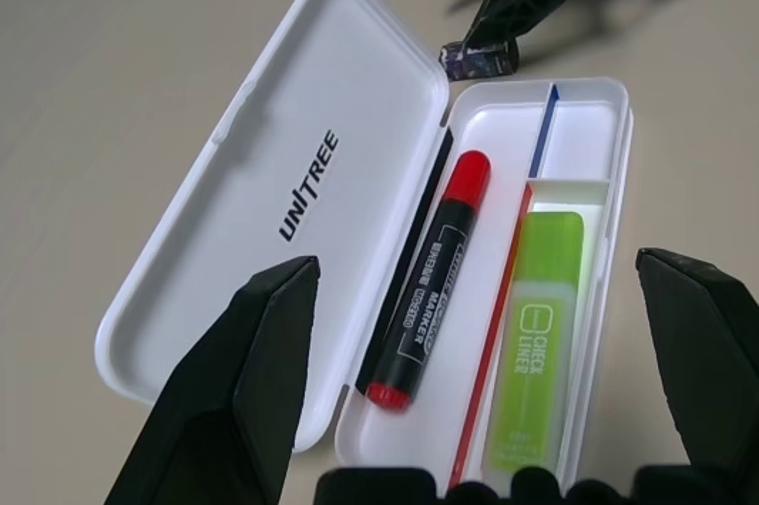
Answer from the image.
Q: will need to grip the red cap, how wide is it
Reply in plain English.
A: About 1.6 cm, judging by the image.
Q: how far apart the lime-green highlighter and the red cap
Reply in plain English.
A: That's roughly 8.6 cm.
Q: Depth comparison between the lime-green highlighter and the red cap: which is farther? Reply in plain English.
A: the red cap
